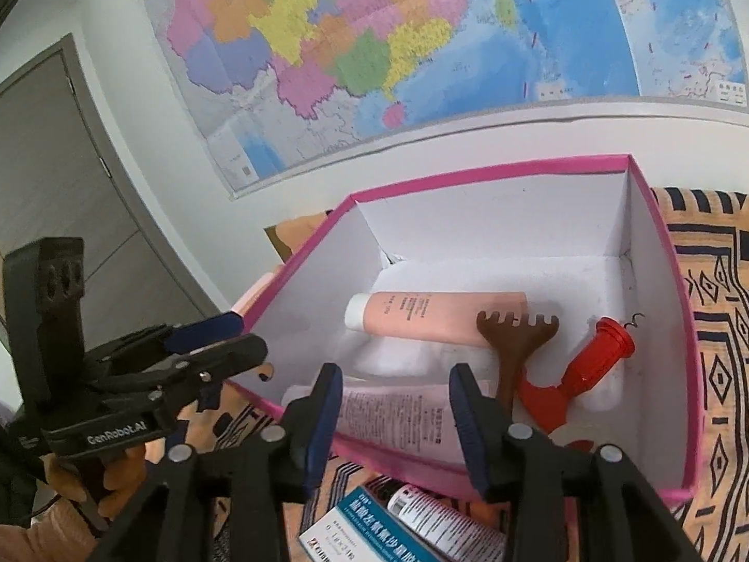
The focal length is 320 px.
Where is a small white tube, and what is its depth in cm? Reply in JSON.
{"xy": [448, 531], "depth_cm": 14.5}
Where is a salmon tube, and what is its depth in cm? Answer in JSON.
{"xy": [438, 316], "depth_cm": 27.0}
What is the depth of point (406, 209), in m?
0.331
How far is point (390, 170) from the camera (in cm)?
40.6
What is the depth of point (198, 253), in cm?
114.3
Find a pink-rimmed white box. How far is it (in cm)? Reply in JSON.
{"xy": [661, 226], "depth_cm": 13.0}
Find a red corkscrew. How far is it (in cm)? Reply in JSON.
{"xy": [587, 376], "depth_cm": 17.8}
